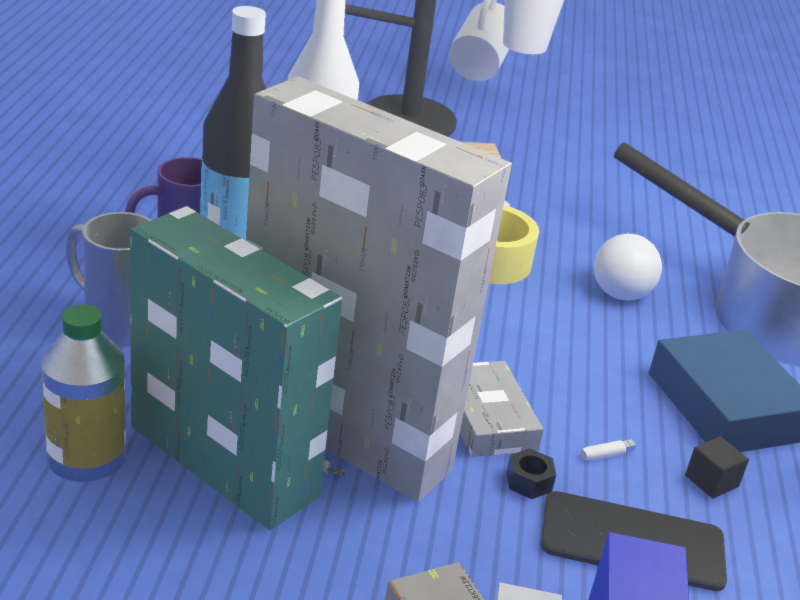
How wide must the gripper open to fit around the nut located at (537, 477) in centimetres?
4.2 centimetres or so.
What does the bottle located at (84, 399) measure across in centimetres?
Roughly 6.3 centimetres.
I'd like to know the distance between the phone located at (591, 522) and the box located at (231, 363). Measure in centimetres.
It's about 33.6 centimetres.
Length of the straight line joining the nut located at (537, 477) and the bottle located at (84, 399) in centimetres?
Close to 38.5 centimetres.
